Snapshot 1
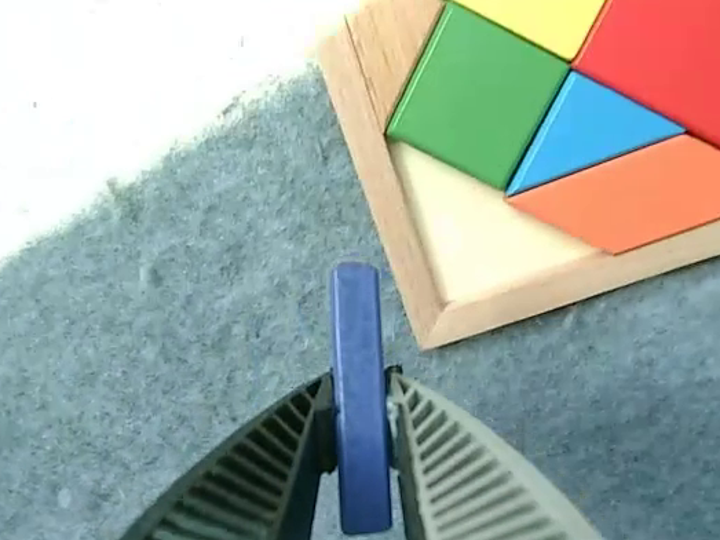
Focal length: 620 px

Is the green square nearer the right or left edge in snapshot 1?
right
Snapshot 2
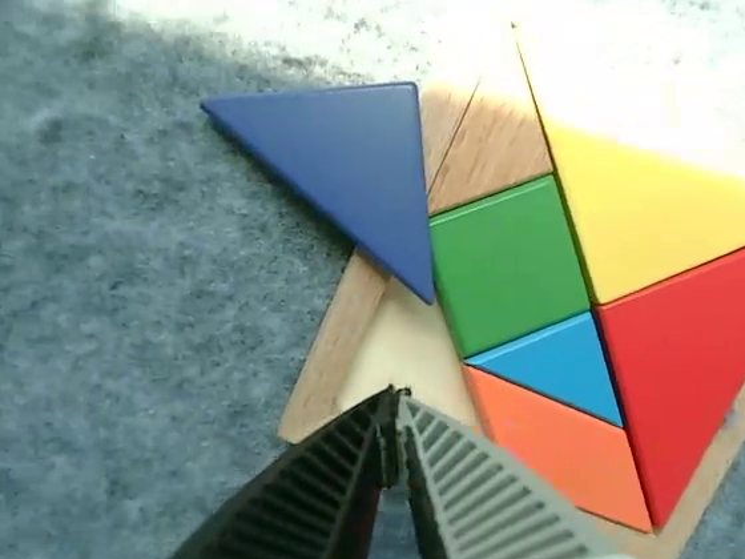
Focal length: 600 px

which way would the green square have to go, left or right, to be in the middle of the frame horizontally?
left
